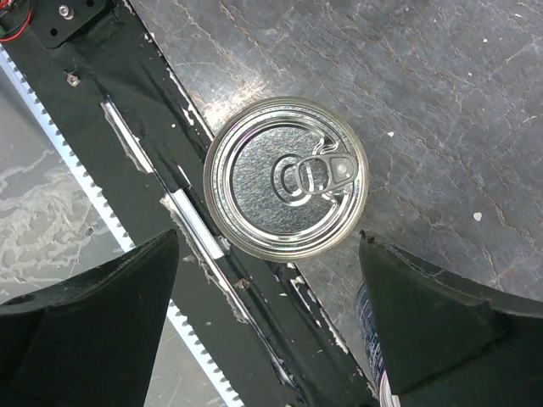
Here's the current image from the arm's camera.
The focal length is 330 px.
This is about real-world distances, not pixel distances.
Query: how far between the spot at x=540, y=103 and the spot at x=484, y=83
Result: Straight line: 4.4 centimeters.
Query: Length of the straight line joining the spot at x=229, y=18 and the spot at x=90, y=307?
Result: Just about 25.9 centimeters.
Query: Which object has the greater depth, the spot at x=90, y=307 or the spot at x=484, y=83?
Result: the spot at x=484, y=83
